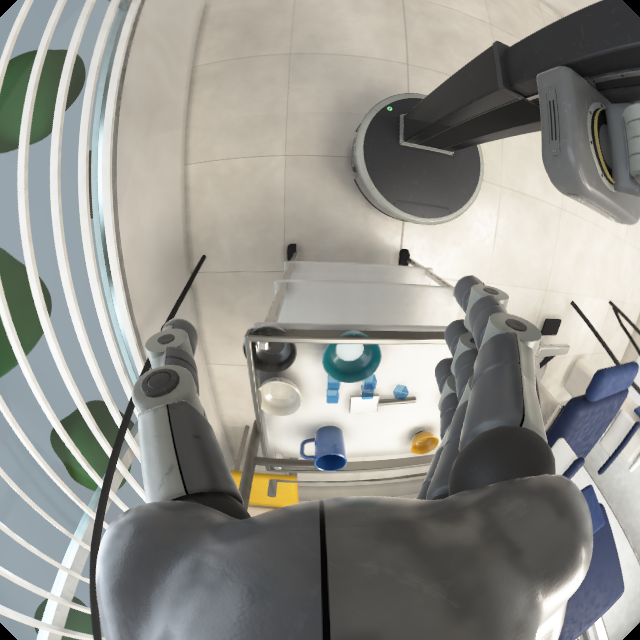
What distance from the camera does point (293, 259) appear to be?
1.118 meters

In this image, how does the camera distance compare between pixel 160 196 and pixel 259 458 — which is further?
pixel 160 196

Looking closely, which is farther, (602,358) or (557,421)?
(602,358)

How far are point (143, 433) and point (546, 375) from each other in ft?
8.939

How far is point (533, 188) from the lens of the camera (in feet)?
3.673

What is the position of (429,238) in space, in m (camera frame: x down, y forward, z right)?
(-0.433, 1.284, 0.582)

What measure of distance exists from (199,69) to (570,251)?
2632mm

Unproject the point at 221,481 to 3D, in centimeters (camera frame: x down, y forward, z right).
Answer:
(4.7, 6.3, -2.9)

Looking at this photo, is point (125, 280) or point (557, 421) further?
point (557, 421)

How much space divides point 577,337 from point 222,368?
2.955 metres

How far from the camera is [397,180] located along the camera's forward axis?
0.932 meters

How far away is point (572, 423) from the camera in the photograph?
81.5 centimetres

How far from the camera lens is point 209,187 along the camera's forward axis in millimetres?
1154

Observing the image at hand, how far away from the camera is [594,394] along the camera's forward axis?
74.7 cm

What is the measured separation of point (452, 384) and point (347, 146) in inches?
50.76

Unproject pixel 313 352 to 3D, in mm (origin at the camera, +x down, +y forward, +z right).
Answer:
(68, 550, -14)

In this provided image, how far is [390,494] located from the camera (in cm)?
212.0

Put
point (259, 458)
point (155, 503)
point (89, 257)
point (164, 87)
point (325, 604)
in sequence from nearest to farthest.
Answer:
1. point (325, 604)
2. point (155, 503)
3. point (259, 458)
4. point (89, 257)
5. point (164, 87)

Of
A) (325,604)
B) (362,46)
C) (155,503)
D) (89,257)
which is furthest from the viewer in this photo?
(362,46)

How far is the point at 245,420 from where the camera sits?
1814 mm

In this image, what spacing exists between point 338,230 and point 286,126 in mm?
597

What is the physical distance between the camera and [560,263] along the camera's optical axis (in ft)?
4.317

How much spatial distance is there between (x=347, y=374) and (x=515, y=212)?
1496 mm
